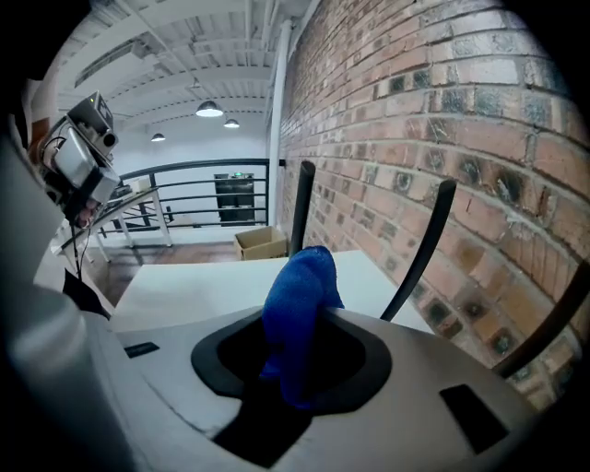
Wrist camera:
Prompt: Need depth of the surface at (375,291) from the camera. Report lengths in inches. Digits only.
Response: 10.2

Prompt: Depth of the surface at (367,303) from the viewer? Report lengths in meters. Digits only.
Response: 0.233

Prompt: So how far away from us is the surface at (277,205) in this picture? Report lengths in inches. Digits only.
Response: 77.2

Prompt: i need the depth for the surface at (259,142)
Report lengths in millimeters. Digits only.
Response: 4382

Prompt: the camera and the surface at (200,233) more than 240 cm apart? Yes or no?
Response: No.

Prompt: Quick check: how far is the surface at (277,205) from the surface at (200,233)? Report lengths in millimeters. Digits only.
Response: 1097

